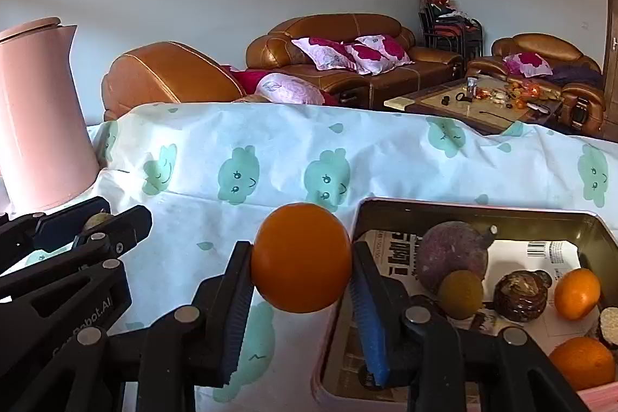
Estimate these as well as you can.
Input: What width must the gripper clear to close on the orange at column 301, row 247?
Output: 0.033m
